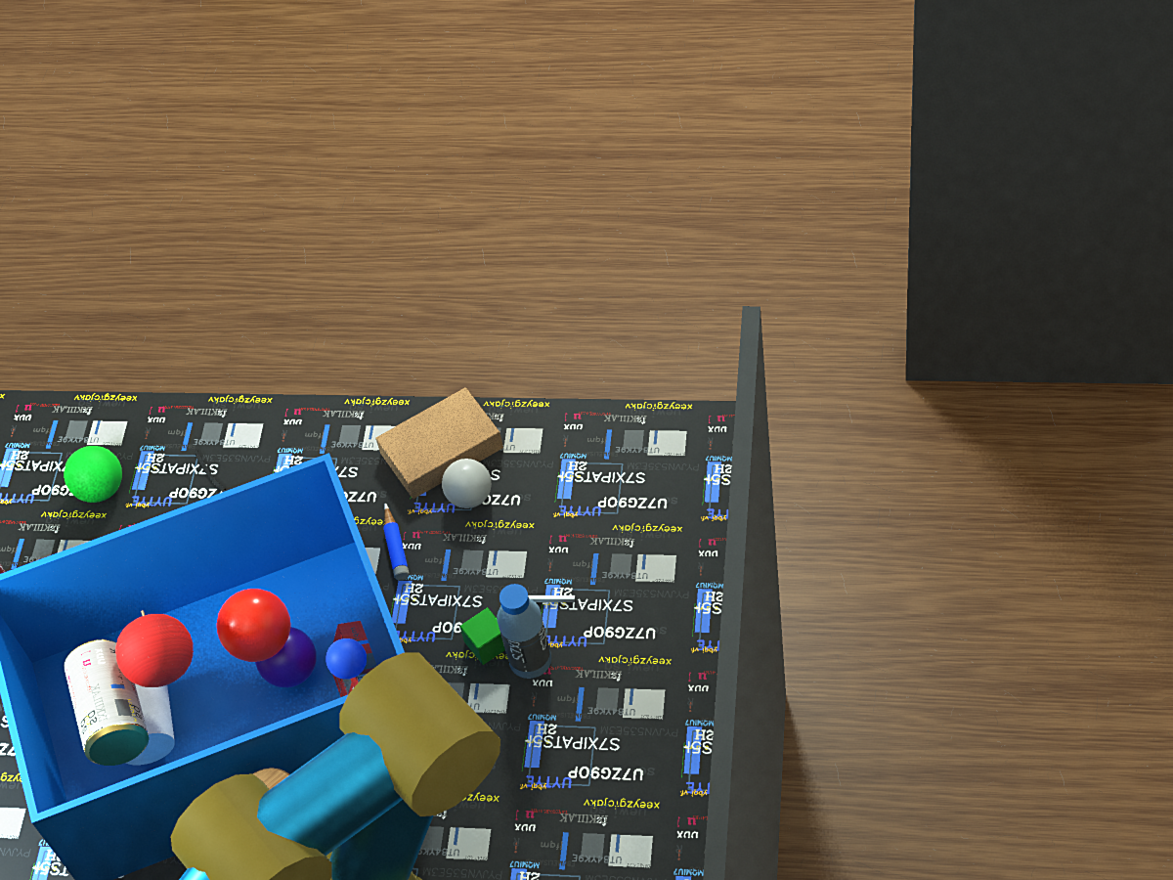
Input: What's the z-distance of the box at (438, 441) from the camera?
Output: 8.2 ft
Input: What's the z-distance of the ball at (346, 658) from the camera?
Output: 7.4 ft
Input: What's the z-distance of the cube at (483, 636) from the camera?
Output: 7.6 ft
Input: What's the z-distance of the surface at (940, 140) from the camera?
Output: 9.7 ft
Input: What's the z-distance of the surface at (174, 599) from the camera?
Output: 7.9 ft
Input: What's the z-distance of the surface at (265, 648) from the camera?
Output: 7.4 ft
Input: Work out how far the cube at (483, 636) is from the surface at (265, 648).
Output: 0.8 ft
